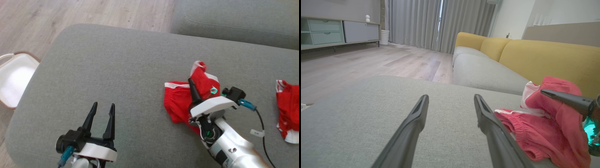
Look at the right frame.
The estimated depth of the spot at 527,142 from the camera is 20 centimeters.
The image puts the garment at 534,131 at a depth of 20 centimeters.
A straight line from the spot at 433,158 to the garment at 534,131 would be 18 centimeters long.
